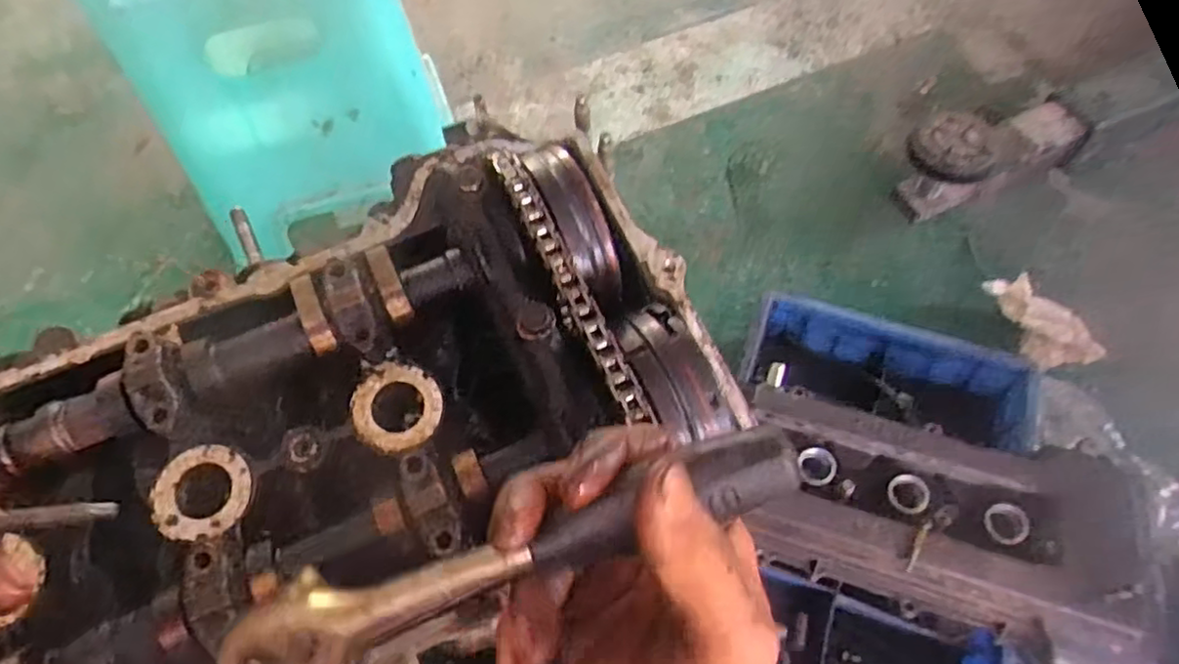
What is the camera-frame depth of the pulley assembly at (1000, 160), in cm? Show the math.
Edges: (895, 198), (1087, 122)
Real span across the view ~ 28.2 cm
Span in the image = sqrt((1087 - 895)**2 + (198 - 122)**2) = 206 px
Focal length ~ 670 px
Distance from the camera = focal length * real span / span in the image = 670 * 28.2 / 206 = 91.7 cm
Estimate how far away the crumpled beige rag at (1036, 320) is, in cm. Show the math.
Edges: (982, 283), (1105, 356)
Real span across the view ~ 18.5 cm
Span in the image = sqrt((1105 - 982)**2 + (356 - 283)**2) = 143 px
Distance from the camera = focal length * real span / span in the image = 670 * 18.5 / 143 = 86.7 cm
